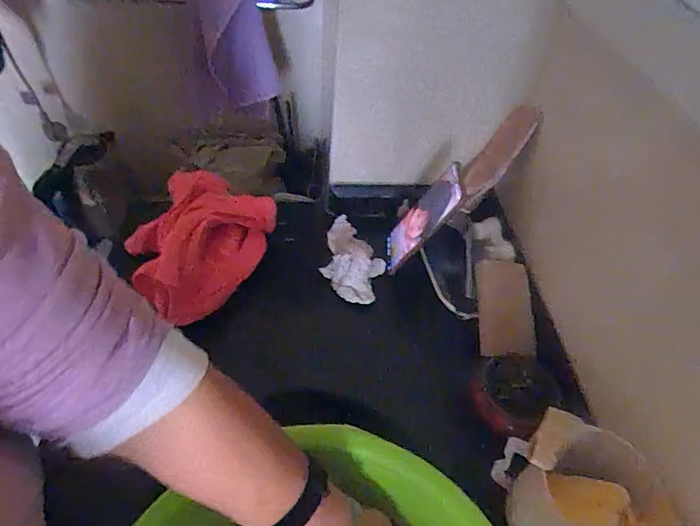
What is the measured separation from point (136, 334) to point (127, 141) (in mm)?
722

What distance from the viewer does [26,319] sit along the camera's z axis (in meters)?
0.209

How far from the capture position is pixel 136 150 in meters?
0.864

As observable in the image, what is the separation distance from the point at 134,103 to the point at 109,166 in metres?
0.142

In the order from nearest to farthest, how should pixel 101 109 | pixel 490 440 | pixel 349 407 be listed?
1. pixel 490 440
2. pixel 349 407
3. pixel 101 109

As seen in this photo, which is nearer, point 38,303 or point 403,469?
point 38,303

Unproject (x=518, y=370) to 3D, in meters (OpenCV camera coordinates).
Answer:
(0.177, 0.113, 0.478)

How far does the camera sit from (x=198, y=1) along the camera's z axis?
0.684 m

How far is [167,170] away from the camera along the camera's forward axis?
87.8cm

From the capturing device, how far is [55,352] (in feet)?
0.730

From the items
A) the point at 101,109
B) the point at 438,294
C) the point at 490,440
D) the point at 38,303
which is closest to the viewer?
the point at 38,303

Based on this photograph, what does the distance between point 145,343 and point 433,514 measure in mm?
320

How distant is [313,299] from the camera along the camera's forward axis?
0.576m

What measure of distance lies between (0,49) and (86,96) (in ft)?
0.439

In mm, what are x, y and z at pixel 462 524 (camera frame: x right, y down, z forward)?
(103, 240, 417)

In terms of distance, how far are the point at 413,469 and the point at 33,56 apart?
2.840 feet

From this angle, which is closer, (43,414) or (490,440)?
(43,414)

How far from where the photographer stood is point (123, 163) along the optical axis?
0.878 metres

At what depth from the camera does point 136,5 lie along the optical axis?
696mm

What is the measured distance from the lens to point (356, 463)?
448 mm

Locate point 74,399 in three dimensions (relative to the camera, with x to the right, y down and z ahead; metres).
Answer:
(-0.141, 0.070, 0.234)

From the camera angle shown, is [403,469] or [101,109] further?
[101,109]

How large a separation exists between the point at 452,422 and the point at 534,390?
0.297 ft
